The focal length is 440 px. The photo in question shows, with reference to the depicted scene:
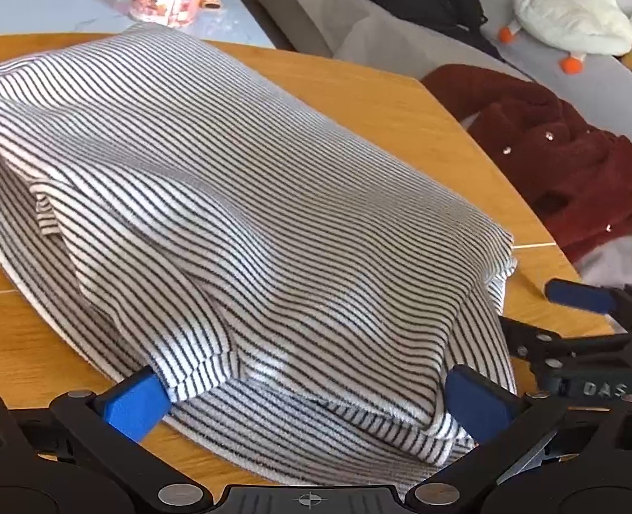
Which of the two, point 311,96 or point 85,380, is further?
point 311,96

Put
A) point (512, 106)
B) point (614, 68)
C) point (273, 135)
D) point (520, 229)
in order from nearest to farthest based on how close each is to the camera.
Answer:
point (273, 135)
point (520, 229)
point (512, 106)
point (614, 68)

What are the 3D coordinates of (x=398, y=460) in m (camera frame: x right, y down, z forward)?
(0.030, 0.073, 0.143)

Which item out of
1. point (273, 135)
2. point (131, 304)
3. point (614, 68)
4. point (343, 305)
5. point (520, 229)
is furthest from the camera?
point (614, 68)

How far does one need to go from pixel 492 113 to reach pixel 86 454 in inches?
34.81

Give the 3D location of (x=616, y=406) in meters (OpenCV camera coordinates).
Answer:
(0.072, 0.035, 0.081)

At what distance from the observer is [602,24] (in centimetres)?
112.3

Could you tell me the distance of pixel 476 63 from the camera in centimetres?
107.6

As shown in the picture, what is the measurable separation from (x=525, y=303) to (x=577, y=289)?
0.135ft

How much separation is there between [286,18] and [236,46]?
5.103 feet

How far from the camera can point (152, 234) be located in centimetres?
15.2

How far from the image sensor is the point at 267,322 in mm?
151

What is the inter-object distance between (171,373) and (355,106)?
310 mm

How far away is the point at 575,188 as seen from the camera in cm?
64.4

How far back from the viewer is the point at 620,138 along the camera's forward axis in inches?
28.29

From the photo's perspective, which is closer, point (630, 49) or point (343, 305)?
point (343, 305)

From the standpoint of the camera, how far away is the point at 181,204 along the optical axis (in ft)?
0.540

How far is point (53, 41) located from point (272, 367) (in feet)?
1.045

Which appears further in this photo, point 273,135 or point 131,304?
point 273,135

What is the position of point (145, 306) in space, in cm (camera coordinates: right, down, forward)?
(-5.7, 1.6, 13.7)

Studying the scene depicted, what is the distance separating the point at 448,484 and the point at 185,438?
4.33 inches

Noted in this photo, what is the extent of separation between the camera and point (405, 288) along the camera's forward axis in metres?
0.182

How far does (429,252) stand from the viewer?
0.665 ft
